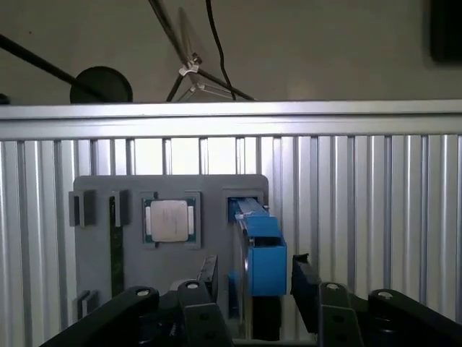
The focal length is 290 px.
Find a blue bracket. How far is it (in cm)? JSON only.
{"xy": [267, 249], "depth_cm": 15.0}
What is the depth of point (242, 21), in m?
1.105
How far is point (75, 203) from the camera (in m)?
0.281
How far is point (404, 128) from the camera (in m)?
0.311
